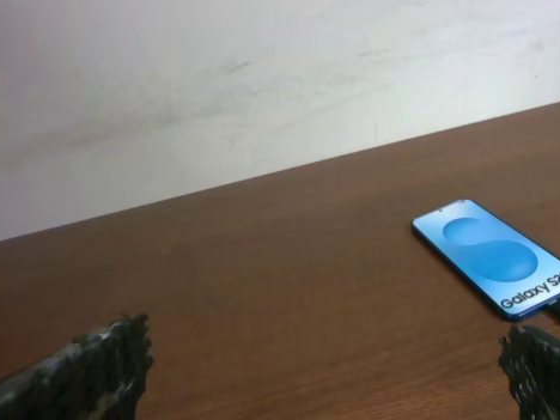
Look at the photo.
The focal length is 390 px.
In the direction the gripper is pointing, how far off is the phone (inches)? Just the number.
7.7

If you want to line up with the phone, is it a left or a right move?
right

